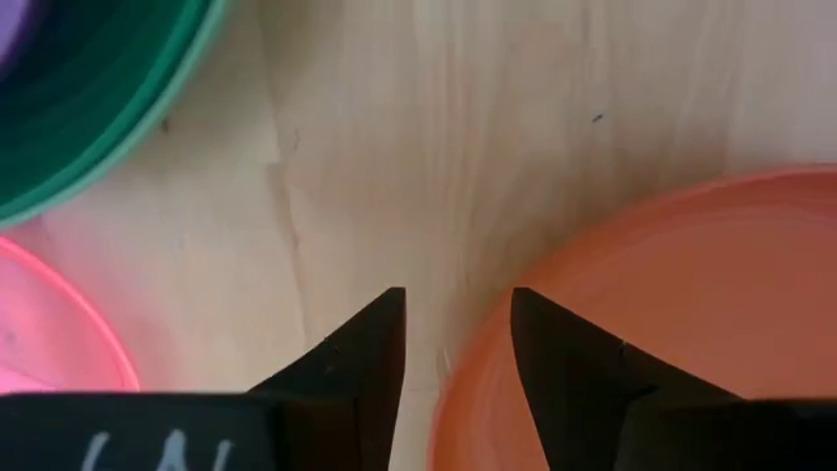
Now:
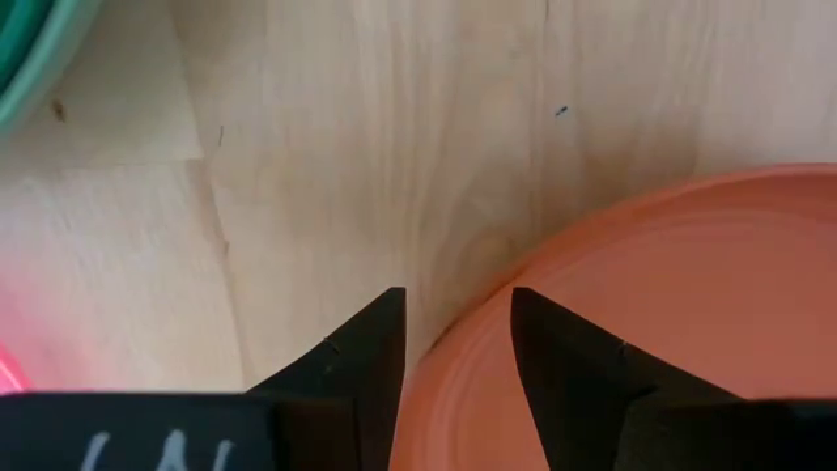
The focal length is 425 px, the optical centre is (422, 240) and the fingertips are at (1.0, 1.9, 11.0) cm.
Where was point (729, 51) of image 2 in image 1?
[754, 61]
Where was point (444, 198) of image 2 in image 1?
[489, 196]
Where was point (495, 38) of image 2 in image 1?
[538, 54]
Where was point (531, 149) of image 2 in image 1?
[569, 151]
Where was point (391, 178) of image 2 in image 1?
[443, 178]
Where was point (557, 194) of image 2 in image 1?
[594, 191]
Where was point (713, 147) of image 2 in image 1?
[738, 149]
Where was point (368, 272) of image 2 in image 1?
[419, 262]
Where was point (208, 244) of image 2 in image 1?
[282, 238]
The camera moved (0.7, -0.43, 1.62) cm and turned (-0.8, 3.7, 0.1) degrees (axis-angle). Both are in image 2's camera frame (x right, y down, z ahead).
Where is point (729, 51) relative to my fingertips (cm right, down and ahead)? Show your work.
In image 1: (754, 61)
Lens distortion: small
Without the rotation = (754, 61) rotated by (0.8, -3.7, -0.1) degrees = (713, 62)
Parallax in x = 713 - 729 = -16 px
Pixels from centre = 713 - 422 = 291 px
Depth = (focal length * move right - pixels from centre * move ahead) / parallax = (425 * 0.7 - 291 * 1.62) / (-16) = (297.5 - 471.42) / (-16) = -173.92 / (-16) = 10.9 cm
Right of the camera = (x - centre x) * depth / focal length = (729 - 422) * 10.9 / 425 = 7.9 cm
Down from the camera = (y - centre y) * depth / focal length = (51 - 240) * 10.9 / 425 = -4.8 cm
Offset = (right, down, depth) - fingertips = (7.9, -4.8, 10.9) - (1.0, 1.9, 11.0) = (6.9, -6.7, -0.1) cm
If I closed now, would that point be between the fingertips? no
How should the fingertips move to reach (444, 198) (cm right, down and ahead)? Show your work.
In image 1: (489, 196)
Lens distortion: small
Without the rotation = (489, 196) rotated by (0.8, -3.7, -0.1) degrees = (461, 190)
Parallax in x = 461 - 444 = 17 px
Pixels from centre = 461 - 422 = 39 px
Depth = (focal length * move right - pixels from centre * move ahead) / parallax = (425 * 0.7 - 39 * 1.62) / 17 = (297.5 - 63.18) / 17 = 234.32 / 17 = 13.8 cm
Right of the camera = (x - centre x) * depth / focal length = (444 - 422) * 13.8 / 425 = 0.7 cm
Down from the camera = (y - centre y) * depth / focal length = (198 - 240) * 13.8 / 425 = -1.4 cm
Offset = (right, down, depth) - fingertips = (0.7, -1.4, 13.8) - (1.0, 1.9, 11.0) = (-0.3, -3.3, 2.8) cm
If I closed now, would that point be between the fingertips? no
